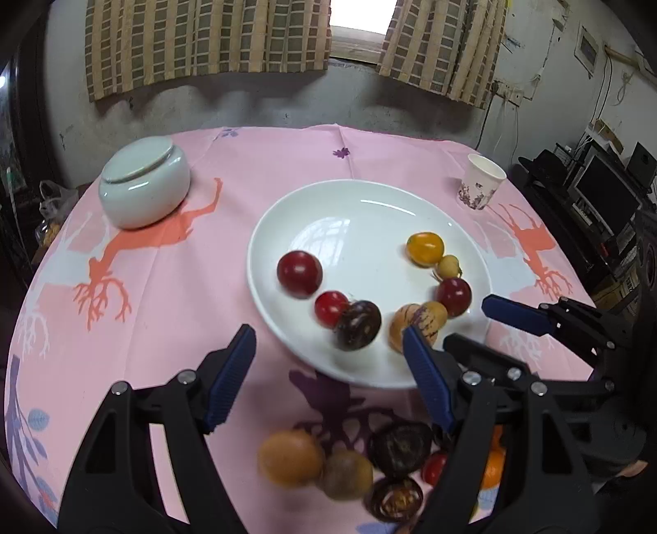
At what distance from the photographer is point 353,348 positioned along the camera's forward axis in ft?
0.606

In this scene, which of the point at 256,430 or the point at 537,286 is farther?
the point at 537,286

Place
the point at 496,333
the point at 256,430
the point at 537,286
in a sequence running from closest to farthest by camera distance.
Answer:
the point at 256,430 → the point at 496,333 → the point at 537,286

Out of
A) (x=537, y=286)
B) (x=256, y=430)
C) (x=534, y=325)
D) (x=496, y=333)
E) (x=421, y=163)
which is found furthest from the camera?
(x=421, y=163)

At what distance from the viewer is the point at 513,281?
0.281 metres

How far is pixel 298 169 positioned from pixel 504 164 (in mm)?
1248

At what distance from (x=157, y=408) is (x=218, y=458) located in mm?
124

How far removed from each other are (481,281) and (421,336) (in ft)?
0.630

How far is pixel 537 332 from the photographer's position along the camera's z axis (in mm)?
123

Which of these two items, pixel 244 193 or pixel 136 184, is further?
pixel 244 193

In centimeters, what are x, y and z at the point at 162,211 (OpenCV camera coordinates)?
(-20.8, -6.2, 26.3)

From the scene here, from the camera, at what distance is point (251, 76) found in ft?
2.231

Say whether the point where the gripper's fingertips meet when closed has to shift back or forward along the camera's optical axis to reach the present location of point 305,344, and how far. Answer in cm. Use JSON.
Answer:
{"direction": "forward", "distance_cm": 5.4}

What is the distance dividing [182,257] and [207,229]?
0.047 meters

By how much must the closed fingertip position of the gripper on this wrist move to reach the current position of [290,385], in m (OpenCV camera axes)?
(-0.029, 0.062, 0.046)

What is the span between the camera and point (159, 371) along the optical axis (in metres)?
0.163

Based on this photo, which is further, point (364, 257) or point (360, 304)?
point (364, 257)

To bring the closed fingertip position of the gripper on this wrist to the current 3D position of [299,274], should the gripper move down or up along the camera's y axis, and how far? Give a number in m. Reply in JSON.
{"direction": "up", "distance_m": 0.024}

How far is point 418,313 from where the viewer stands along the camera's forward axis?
0.616 feet

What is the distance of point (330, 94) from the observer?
77.9 cm

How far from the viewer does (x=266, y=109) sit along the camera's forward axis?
79.0 cm

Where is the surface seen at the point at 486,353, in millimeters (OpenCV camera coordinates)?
(82, 48, 106)

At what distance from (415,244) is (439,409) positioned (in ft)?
0.683

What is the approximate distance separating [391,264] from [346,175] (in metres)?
0.166

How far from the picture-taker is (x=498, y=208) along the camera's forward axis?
394 mm

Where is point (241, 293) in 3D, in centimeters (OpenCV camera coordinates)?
(-8.1, 3.0, 22.3)

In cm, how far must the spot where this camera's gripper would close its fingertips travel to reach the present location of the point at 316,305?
7.2
